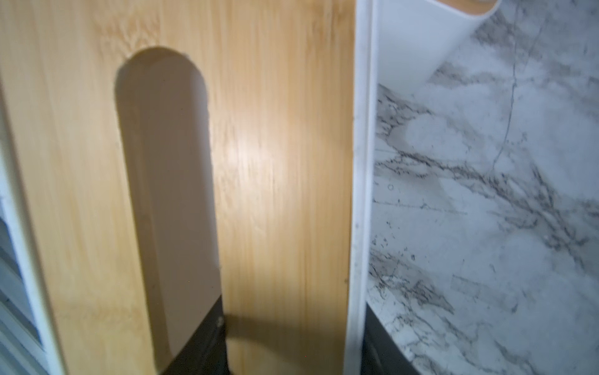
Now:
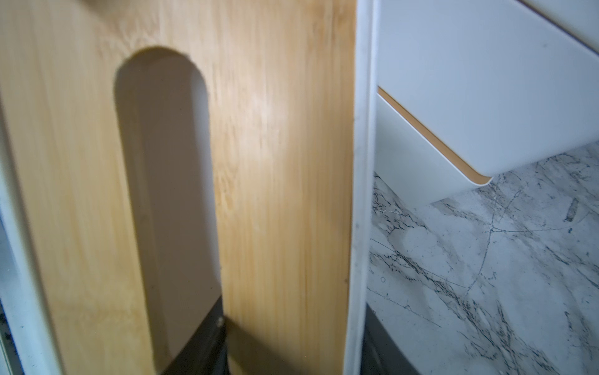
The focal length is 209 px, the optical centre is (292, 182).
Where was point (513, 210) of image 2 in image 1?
[541, 49]
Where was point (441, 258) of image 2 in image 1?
[455, 140]
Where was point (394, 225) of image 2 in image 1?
[391, 124]
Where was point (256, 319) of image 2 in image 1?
moved
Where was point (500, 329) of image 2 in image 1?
[538, 193]
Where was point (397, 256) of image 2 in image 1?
[401, 157]
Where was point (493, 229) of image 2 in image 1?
[516, 82]
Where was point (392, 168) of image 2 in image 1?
hidden
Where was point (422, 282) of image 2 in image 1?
[437, 174]
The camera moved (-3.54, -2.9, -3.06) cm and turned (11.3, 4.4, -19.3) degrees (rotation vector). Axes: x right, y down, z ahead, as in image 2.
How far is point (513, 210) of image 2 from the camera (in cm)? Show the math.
Same point in image 1: (541, 49)
Lens distortion: small, but non-square pixels can throw off triangulation
Depth by eye ≈ 28.6 cm
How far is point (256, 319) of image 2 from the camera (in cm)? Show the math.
Same point in image 1: it moved, so can't triangulate
Depth by eye ≈ 6.8 cm
